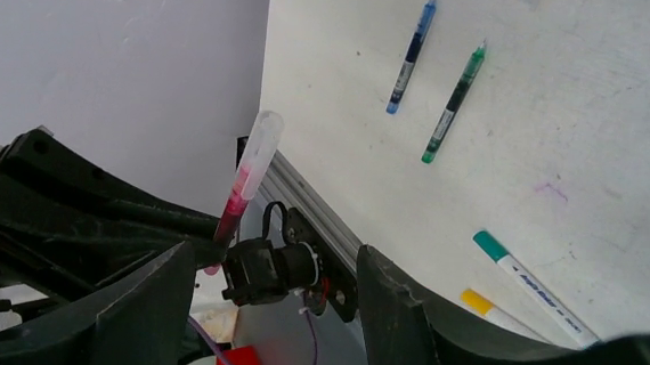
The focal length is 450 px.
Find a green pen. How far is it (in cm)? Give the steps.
Pixel: (470, 72)
Edges: (425, 162), (485, 42)
Size in the image = √((485 - 425)² + (162 - 42)²) = 134 px
Actual size ≈ 11.7 cm
Distance = focal length × actual size / size in the image = 450 × 11.7 / 134 = 39.3 cm
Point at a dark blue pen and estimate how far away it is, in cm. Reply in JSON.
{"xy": [429, 9], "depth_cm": 39.6}
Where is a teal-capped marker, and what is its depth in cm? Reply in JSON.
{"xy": [488, 243], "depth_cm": 37.5}
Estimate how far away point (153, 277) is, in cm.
10.7
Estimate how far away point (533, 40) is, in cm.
32.1
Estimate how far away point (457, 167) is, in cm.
40.1
